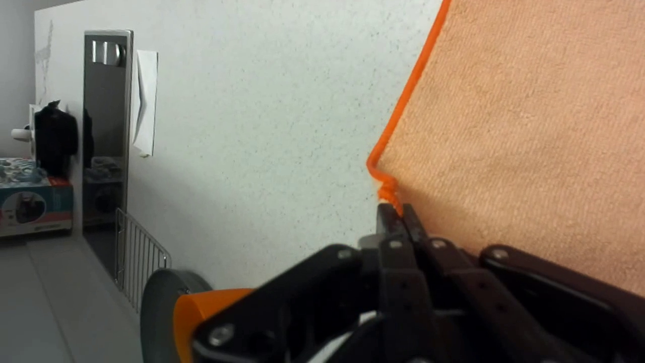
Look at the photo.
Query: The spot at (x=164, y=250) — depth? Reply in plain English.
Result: The depth is 590 mm.
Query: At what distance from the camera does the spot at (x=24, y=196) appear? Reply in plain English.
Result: I'd estimate 928 mm.
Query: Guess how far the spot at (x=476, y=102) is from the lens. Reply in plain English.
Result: About 207 mm from the camera.
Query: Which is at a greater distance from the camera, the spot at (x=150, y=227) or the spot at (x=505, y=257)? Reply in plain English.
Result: The spot at (x=150, y=227) is the farther one.
